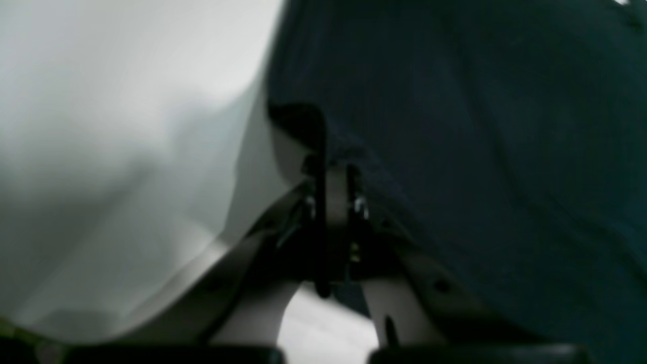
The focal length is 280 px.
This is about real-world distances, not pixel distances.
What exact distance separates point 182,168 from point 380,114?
137mm

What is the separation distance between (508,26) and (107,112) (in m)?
0.33

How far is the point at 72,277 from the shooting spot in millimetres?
142

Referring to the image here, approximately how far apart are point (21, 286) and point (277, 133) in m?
0.15

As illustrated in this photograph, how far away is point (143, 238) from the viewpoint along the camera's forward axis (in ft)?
0.50

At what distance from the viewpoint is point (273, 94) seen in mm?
180

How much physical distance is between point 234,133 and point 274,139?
0.03 metres

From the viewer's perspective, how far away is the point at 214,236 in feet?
0.53

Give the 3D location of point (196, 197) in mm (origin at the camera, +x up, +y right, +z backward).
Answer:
(-8, -78, -162)

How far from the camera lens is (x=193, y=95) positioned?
0.17 m

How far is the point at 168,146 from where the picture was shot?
16.3cm

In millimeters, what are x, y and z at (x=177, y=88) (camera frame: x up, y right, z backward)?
(60, -94, -170)

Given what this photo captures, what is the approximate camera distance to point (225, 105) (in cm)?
17.5

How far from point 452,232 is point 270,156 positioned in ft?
0.46

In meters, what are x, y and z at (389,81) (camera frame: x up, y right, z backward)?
(0.077, 0.046, -0.205)

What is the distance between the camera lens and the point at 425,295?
0.192 ft

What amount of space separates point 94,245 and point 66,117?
7.5 centimetres

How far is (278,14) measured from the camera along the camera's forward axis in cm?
19.5
